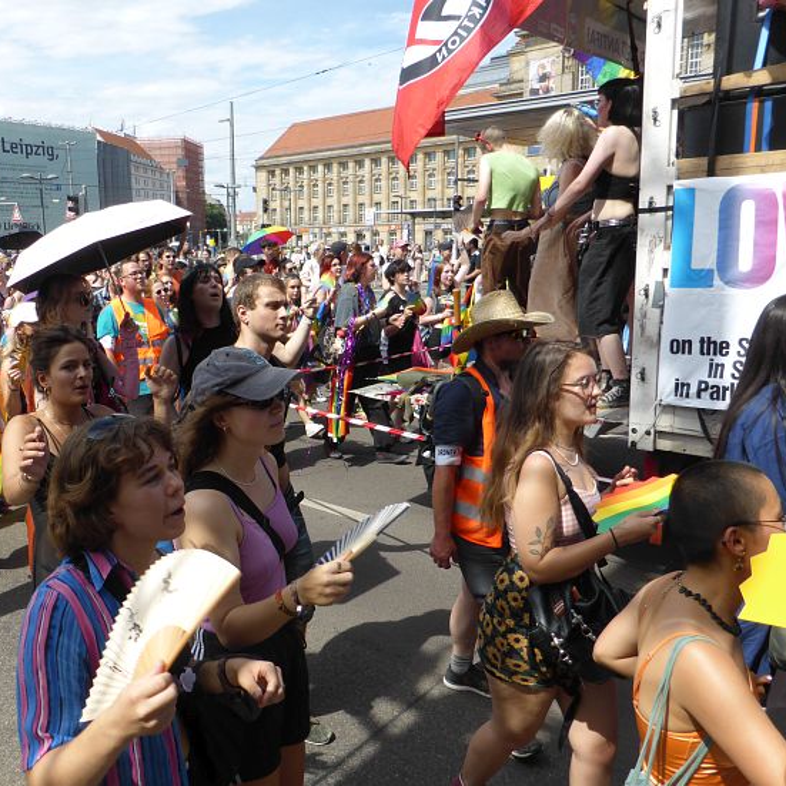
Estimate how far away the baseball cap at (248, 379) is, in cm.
187.1
